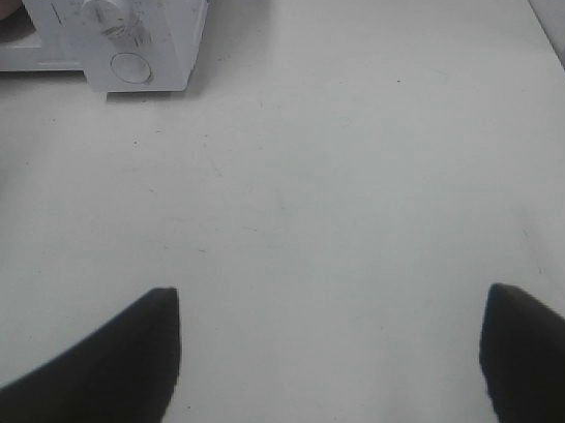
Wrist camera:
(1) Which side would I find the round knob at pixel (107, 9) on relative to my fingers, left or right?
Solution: Left.
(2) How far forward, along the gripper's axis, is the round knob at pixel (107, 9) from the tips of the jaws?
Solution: 354 mm.
